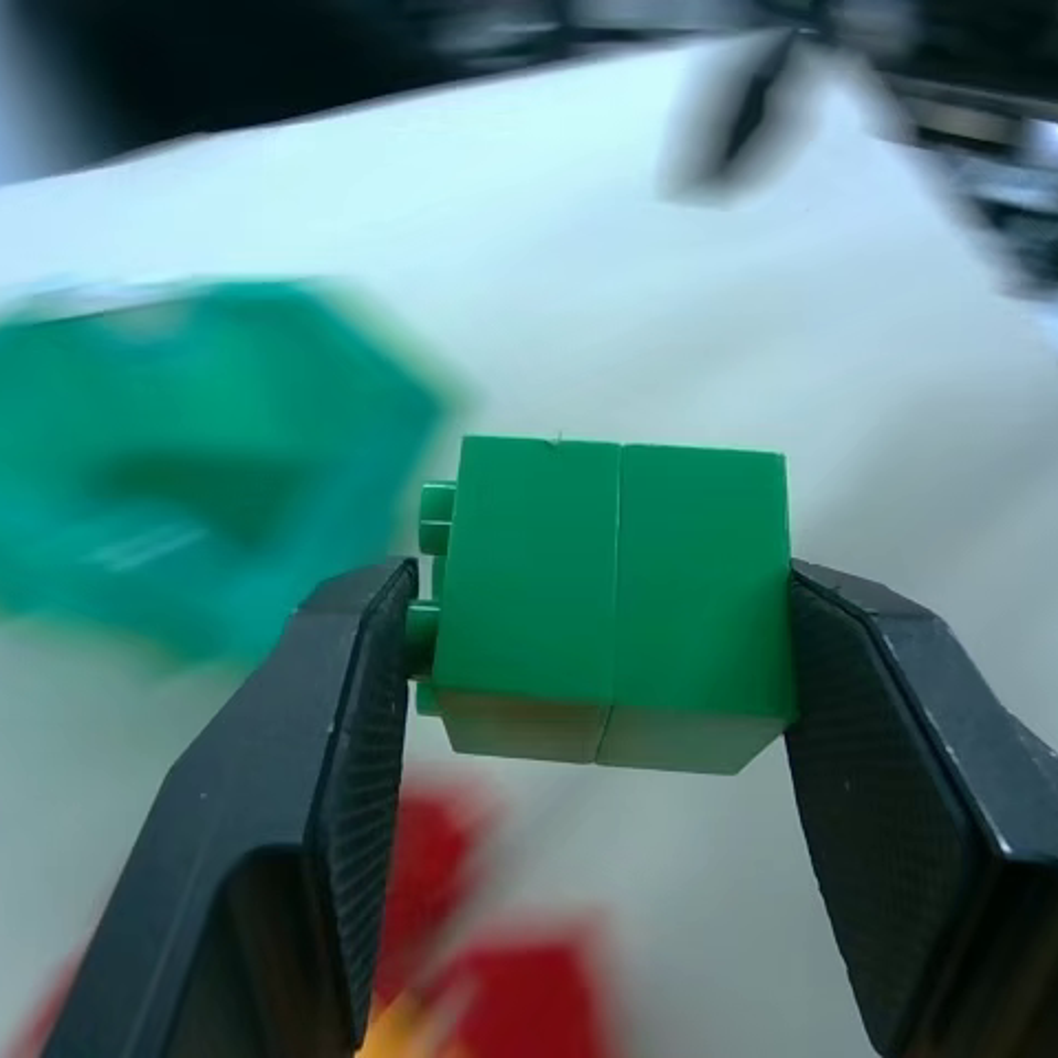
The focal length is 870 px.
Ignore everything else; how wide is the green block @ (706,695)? 1.9 cm
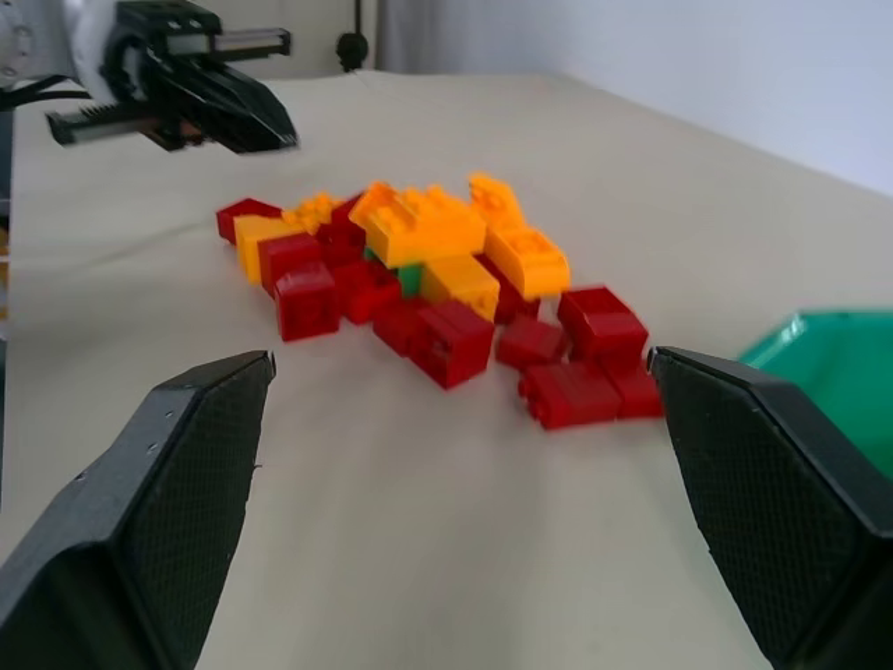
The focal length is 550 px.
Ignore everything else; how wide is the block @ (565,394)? 4.3 cm
